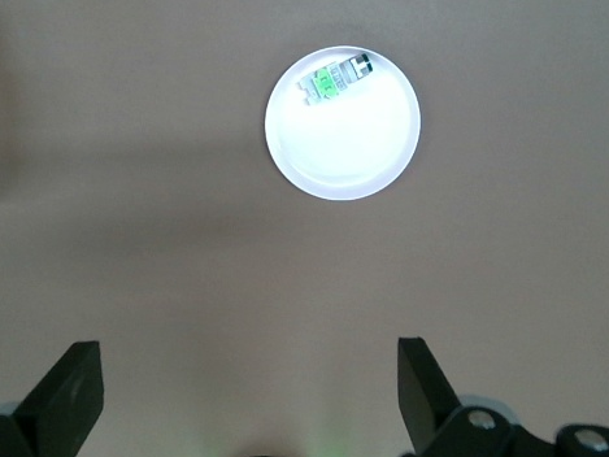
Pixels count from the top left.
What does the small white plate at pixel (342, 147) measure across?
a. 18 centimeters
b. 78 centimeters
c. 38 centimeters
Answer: a
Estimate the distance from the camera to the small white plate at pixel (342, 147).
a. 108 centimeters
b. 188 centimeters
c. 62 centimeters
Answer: c
